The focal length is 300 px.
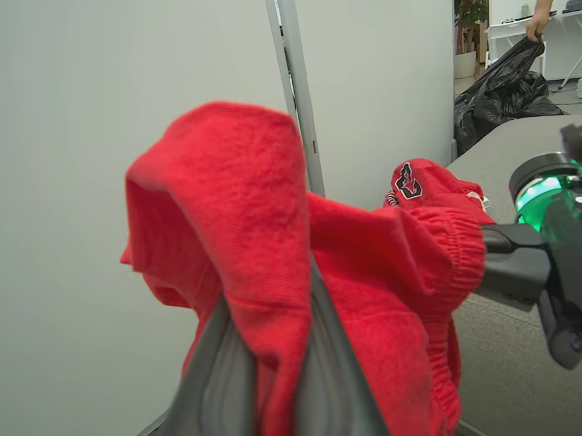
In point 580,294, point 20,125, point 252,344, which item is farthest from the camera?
point 20,125

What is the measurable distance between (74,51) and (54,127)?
0.116 metres

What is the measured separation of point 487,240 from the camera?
0.488ft

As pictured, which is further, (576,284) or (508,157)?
(508,157)

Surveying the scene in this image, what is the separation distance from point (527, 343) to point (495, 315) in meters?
0.044

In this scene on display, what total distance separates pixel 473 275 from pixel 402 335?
0.146 ft

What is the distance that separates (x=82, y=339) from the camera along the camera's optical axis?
1.585 ft

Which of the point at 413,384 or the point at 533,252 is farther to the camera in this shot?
the point at 533,252

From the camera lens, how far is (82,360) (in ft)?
1.608

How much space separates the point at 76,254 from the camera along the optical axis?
1.486ft

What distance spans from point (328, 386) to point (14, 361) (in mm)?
603

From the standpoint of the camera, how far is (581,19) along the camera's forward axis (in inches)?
107.06

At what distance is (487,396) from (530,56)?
4.855 feet

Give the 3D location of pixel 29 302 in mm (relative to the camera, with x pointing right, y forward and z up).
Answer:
(-407, 417, -133)

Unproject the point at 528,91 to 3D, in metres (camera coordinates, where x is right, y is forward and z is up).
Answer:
(0.994, 1.251, 0.528)

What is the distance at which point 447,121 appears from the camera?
4.322ft

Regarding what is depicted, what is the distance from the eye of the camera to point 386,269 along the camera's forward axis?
0.113 m

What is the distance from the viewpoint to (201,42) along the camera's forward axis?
0.519 meters

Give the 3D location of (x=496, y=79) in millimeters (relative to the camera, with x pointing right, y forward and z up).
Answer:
(881, 1280, 596)

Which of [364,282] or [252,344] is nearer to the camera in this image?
[252,344]

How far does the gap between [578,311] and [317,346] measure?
0.423 ft

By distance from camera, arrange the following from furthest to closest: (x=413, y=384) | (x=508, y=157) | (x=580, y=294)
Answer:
(x=508, y=157), (x=580, y=294), (x=413, y=384)

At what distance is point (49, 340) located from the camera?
0.447 m
